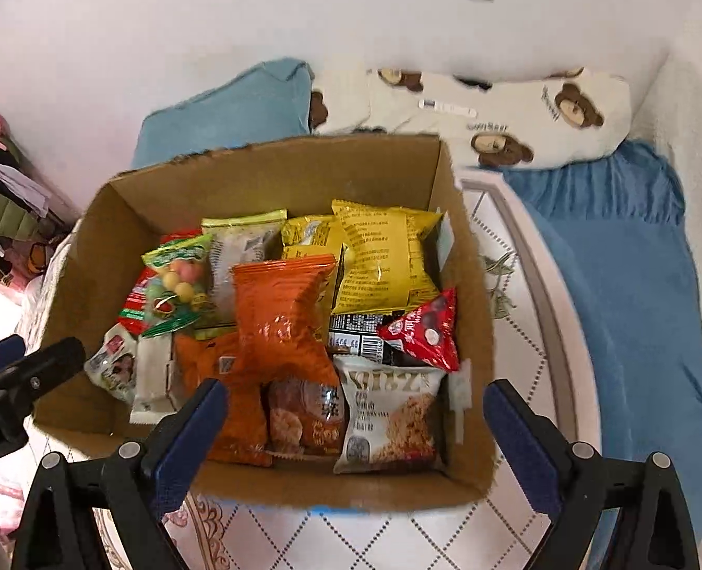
distance from camera to point (356, 124), in centimeters?
Answer:
Depth: 80.0 cm.
Taking depth into account, what's the distance between point (278, 223) and point (341, 179), in centimeters?
Answer:
That's roughly 7.5 cm.
what is distance between point (356, 124) and point (532, 163)
In centimeters, please.
Answer:
Straight line: 48.8 cm.
Which lies at the greater depth: point (477, 185) or point (185, 151)?
Answer:
Point (185, 151) is further away.
